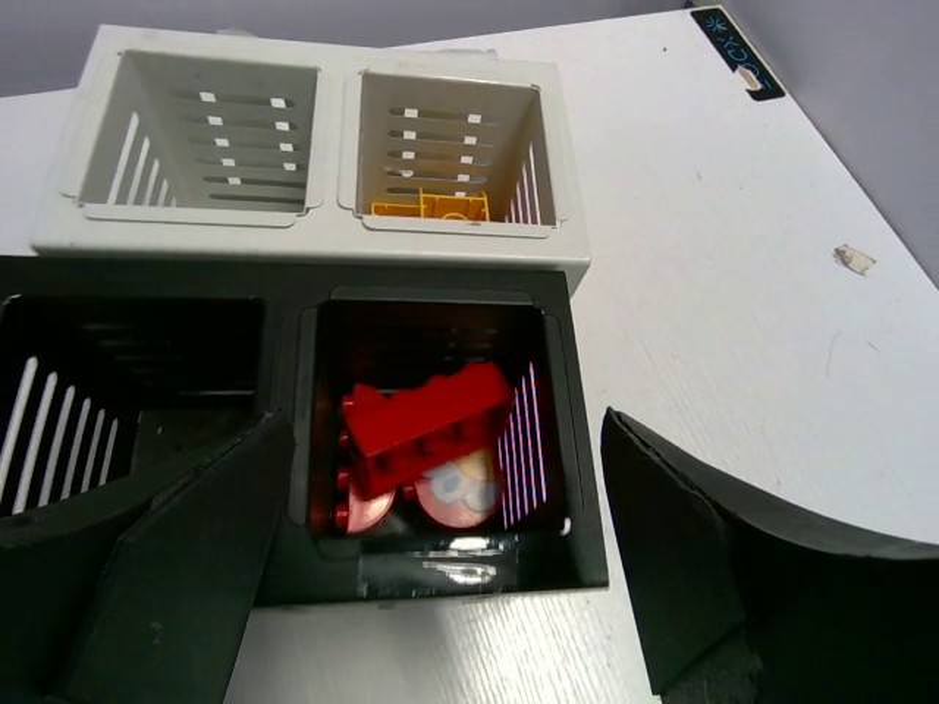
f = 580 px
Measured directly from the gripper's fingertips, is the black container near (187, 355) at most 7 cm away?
No.

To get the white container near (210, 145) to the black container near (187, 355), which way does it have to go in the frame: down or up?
Down.

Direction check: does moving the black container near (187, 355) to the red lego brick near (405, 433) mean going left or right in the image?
Right.

